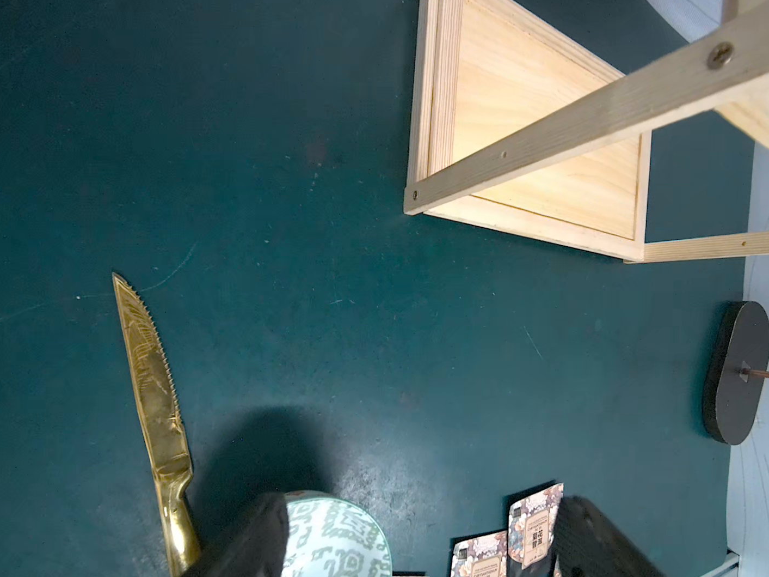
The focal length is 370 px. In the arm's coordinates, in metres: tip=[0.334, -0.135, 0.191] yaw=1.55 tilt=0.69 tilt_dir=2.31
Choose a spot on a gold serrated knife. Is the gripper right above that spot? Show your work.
Gold serrated knife: pixel (151, 374)
Going straight down, the gripper lands at: (288, 385)
Offset right in the image ≈ -0.075 m
Offset up in the image ≈ 0.014 m
Image right, in the arm's axes = (cos(yaw), sin(yaw)) = (cos(1.55), sin(1.55)) = (0.021, 1.000)
Image up, in the arm's axes = (-sin(yaw), cos(yaw)) = (-1.000, 0.021)
Move = offset right · image right + offset up · image up = -0.075 · (0.021, 1.000) + 0.014 · (-1.000, 0.021) = (-0.016, -0.075) m
Goal = tip + move = (0.334, -0.135) + (-0.016, -0.075) = (0.318, -0.210) m
Length of the move = √((-0.016)² + (-0.075)²) = 0.077 m
Lined up (within 0.02 m)? 0.077 ≥ 0.02, so no
